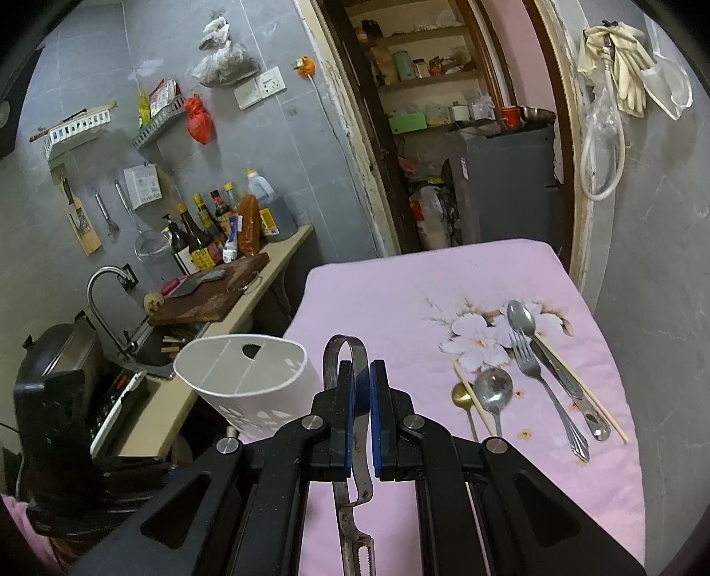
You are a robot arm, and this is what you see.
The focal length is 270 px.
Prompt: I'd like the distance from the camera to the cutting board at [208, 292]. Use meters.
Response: Depth: 0.634 meters.

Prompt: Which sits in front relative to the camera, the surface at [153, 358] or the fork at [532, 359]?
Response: That's the fork at [532, 359].

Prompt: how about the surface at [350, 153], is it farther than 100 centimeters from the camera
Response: no

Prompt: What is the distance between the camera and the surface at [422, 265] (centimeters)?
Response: The surface at [422, 265] sits about 48.3 centimeters away.

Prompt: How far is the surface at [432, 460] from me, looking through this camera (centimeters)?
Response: I'd estimate 6.2 centimeters.

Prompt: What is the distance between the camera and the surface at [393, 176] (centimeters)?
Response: 142.8 centimeters or so.

